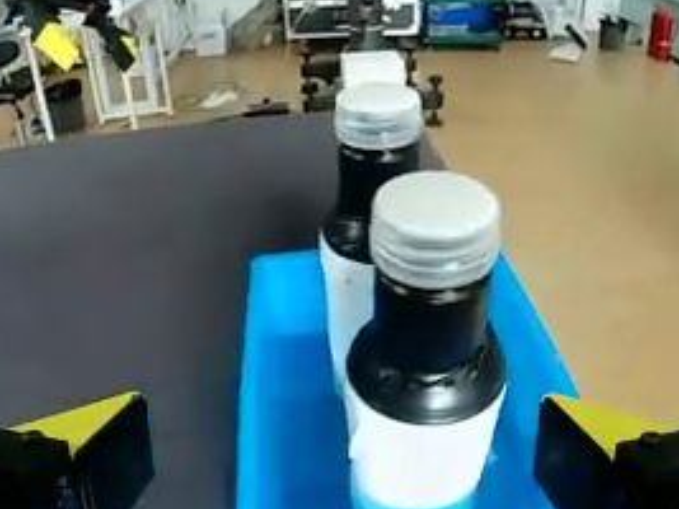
How long would a straight line from the spot at [530, 217] to the spot at [39, 222] be in m? Number only. -> 1.74
Could you estimate how far the spot at [530, 217] is from the camera in m? Number only. -> 1.93
Looking at this photo, what's the depth of the spot at [57, 161] in m? Number only. -> 0.67
